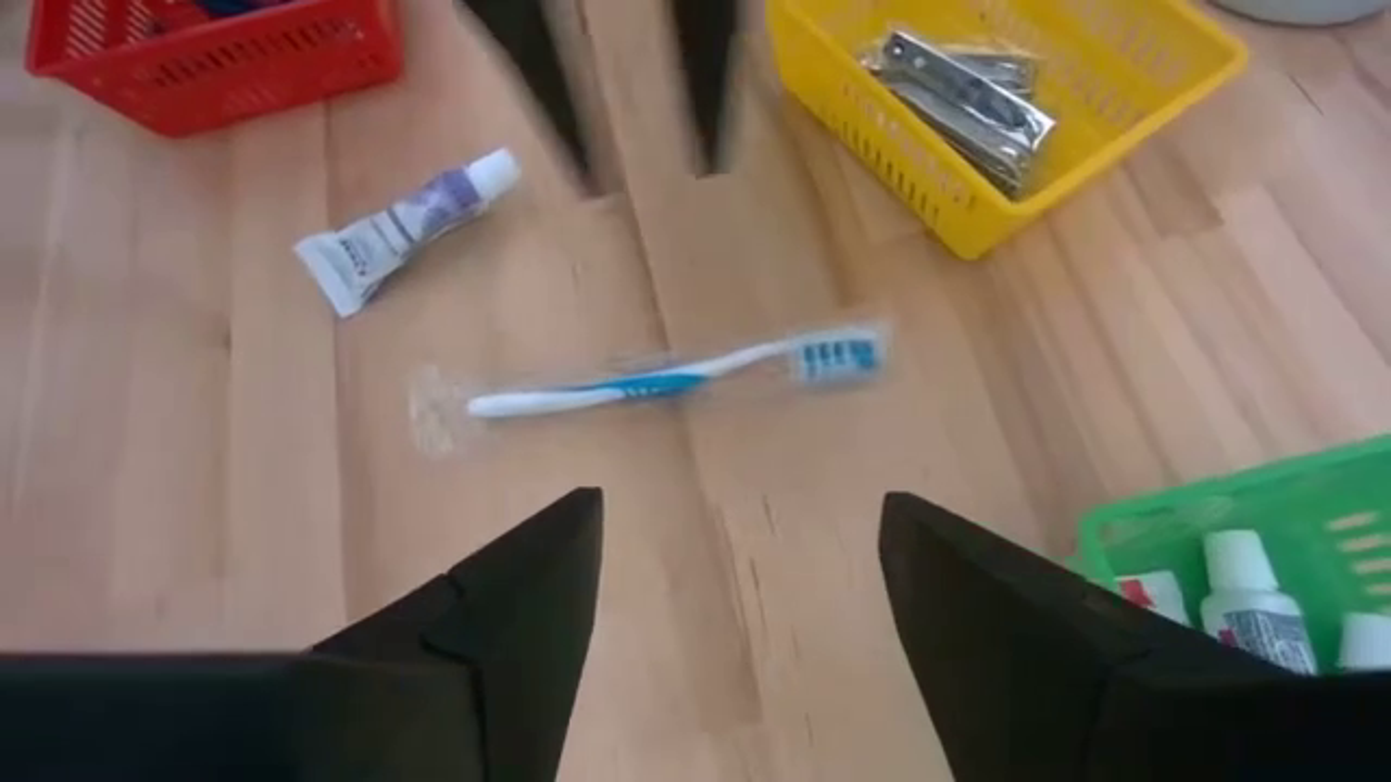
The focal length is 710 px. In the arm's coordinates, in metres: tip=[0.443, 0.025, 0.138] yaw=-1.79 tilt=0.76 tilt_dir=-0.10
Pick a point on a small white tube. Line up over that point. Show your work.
Small white tube: at (403, 224)
Spot straight below the gripper: (767, 610)
Offset right in the image ≈ -0.143 m
Offset up in the image ≈ 0.149 m
Image right, in the arm's axes = (cos(yaw), sin(yaw)) = (cos(-1.79), sin(-1.79)) = (-0.217, -0.976)
Image up, in the arm's axes = (-sin(yaw), cos(yaw)) = (0.976, -0.217)
Move = offset right × image right + offset up × image up = -0.143 × (-0.217, -0.976) + 0.149 × (0.976, -0.217) = (0.176, 0.107) m
New position = tip + move = (0.443, 0.025) + (0.176, 0.107) = (0.619, 0.132) m
Length of the move = √(0.176² + 0.107²) = 0.206 m
Lined up before moving (within 0.02 m)? 0.206 ≥ 0.02, so no
